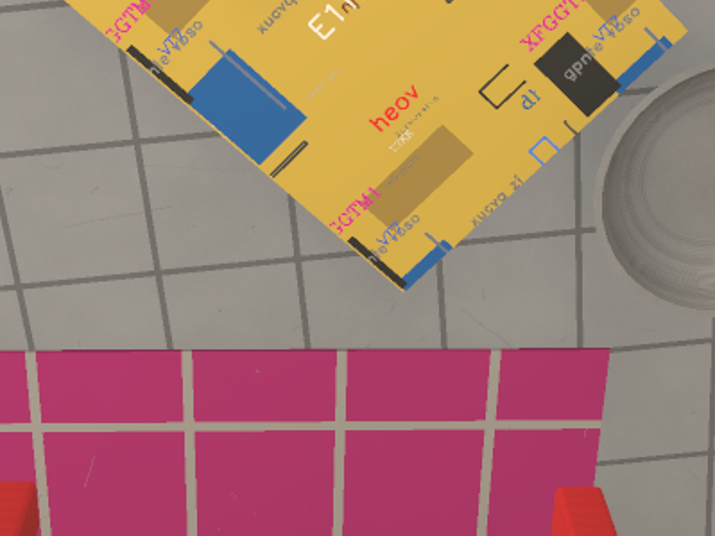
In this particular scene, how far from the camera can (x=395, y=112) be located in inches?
17.70

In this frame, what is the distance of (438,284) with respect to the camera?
0.49 meters

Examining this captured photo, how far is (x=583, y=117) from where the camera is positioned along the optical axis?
1.492ft

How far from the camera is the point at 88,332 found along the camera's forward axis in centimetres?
49.4

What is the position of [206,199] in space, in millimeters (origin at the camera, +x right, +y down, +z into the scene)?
(-55, -25, 473)

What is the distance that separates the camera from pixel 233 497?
1.735 ft

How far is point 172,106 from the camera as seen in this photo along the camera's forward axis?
1.497 feet

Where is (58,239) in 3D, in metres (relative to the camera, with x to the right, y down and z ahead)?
(-0.110, -0.011, 0.476)

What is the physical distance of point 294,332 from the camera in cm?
49.9

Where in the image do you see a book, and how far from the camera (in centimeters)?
(379, 11), 43.4 centimeters

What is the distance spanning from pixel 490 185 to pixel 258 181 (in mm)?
83

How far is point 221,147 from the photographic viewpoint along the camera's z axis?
0.46 meters
